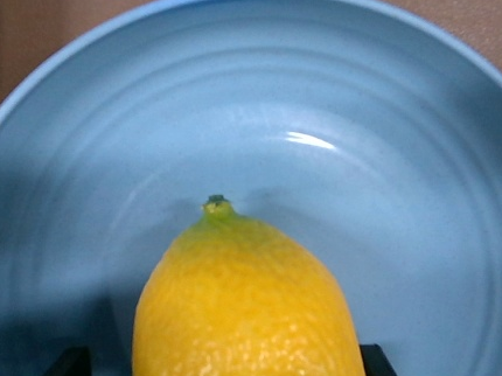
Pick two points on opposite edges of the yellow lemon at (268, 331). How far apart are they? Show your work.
Physical span ~ 5.4 cm
Edges: (133, 331), (354, 331)
Span in the image = 354 - 133 = 221 px
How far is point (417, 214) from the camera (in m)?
0.142
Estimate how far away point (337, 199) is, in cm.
14.2
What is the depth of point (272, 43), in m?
0.129
